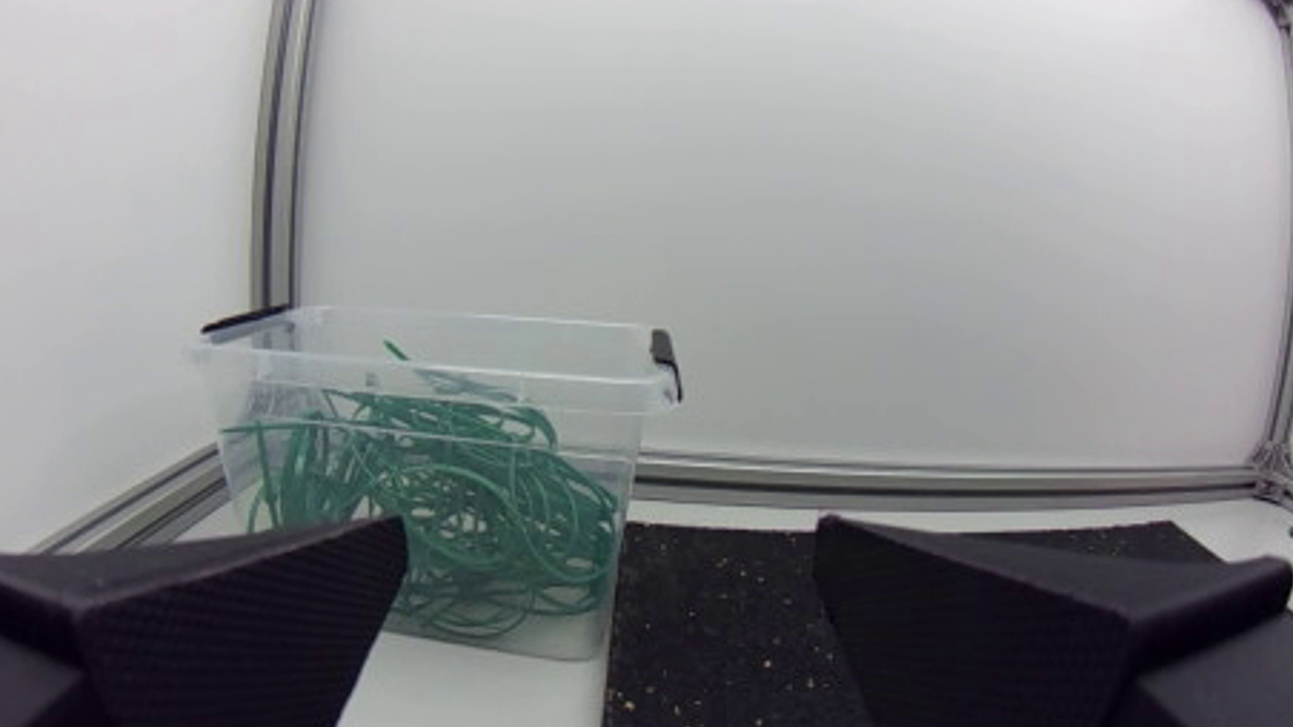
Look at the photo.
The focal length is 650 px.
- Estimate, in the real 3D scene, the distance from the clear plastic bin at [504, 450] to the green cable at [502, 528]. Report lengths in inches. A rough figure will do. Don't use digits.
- Two inches.
